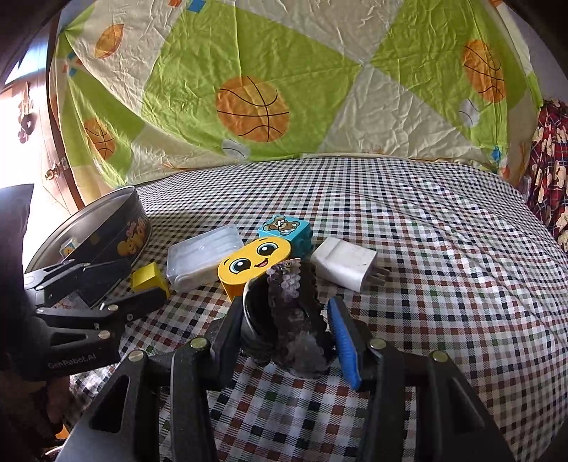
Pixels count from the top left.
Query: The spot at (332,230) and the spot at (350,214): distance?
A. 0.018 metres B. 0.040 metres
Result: B
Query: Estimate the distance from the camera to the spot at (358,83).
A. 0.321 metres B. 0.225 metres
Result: A
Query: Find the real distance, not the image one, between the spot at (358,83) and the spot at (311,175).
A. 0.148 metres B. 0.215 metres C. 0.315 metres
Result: B
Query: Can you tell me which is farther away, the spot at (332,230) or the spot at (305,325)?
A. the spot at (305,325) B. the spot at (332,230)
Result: B
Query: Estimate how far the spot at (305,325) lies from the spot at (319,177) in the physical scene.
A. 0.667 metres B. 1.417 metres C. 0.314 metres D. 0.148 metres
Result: C
